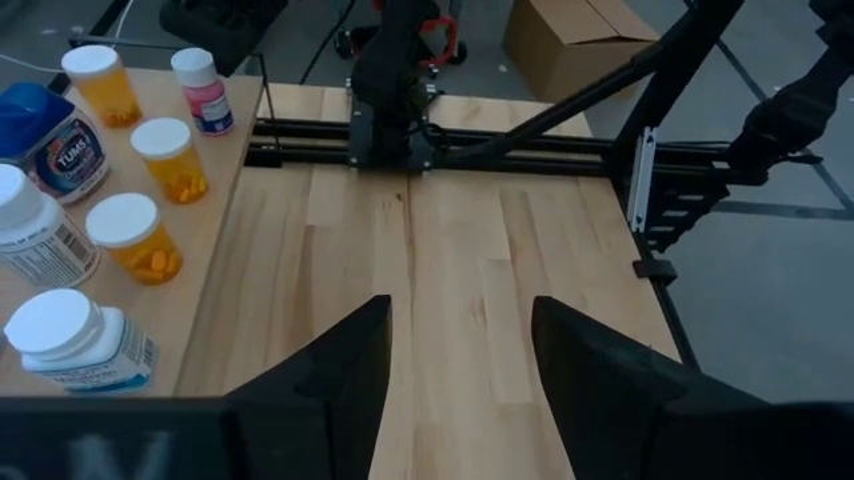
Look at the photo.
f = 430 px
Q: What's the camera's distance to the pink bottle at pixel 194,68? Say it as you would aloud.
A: thirty-nine centimetres
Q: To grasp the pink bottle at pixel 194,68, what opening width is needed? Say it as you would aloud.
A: four centimetres
